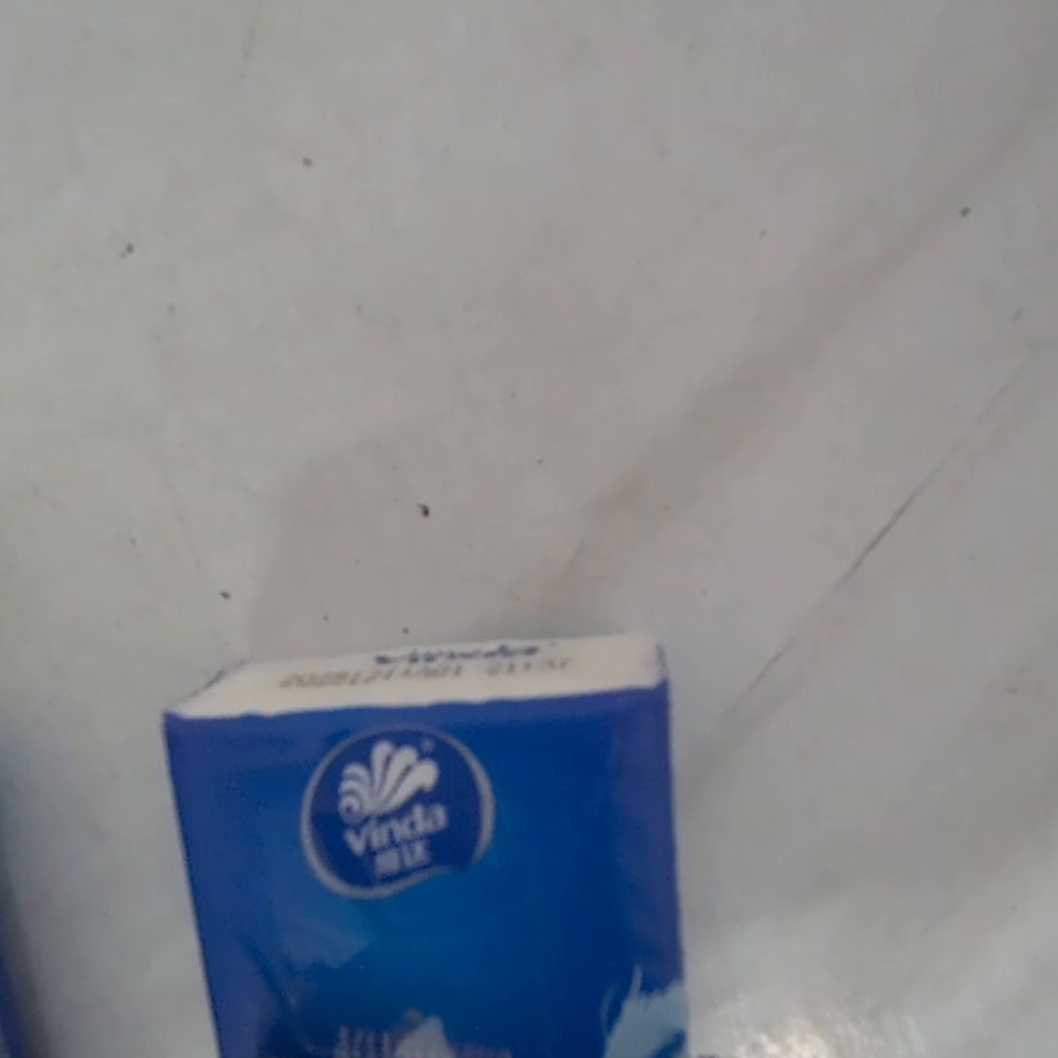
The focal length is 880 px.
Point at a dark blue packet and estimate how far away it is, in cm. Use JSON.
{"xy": [428, 888], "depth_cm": 7.9}
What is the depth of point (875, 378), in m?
0.103
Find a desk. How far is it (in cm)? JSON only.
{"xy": [1041, 505], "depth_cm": 10.4}
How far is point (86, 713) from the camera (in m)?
0.111
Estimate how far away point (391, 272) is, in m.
0.103
